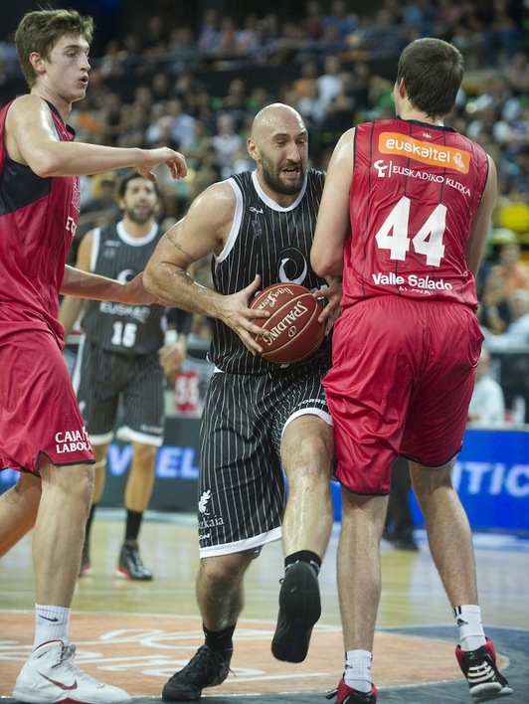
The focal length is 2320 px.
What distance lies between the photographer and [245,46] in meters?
43.0

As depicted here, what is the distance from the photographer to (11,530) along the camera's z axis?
9.04 m

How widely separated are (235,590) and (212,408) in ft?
2.48

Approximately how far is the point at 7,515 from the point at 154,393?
6.93 metres

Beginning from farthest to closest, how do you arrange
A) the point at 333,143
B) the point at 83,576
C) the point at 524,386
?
the point at 333,143, the point at 524,386, the point at 83,576

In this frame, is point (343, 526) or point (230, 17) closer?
point (343, 526)

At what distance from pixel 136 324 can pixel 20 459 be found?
24.8 feet

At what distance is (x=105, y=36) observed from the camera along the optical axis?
53.2 meters

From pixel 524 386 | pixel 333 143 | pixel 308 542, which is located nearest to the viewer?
pixel 308 542

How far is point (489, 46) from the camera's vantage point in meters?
36.5

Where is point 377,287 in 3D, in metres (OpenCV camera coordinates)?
(0.40, -0.23, 8.15)

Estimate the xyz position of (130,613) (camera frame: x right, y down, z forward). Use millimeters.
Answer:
(-729, 1422, 12641)

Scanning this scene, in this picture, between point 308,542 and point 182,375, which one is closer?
point 308,542

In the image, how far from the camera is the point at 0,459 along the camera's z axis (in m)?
8.53

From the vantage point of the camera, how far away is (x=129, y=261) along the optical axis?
52.9 feet

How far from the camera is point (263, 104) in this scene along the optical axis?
38.1 m

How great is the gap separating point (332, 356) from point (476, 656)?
49.3 inches

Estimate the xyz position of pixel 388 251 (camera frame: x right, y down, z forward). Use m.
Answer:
(0.43, -0.35, 8.13)

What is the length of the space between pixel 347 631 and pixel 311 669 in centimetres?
211

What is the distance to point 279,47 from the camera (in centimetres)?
4087

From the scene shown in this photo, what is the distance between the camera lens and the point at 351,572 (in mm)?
7930

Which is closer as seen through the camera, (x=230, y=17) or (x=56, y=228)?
(x=56, y=228)

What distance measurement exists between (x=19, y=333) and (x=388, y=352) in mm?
1397
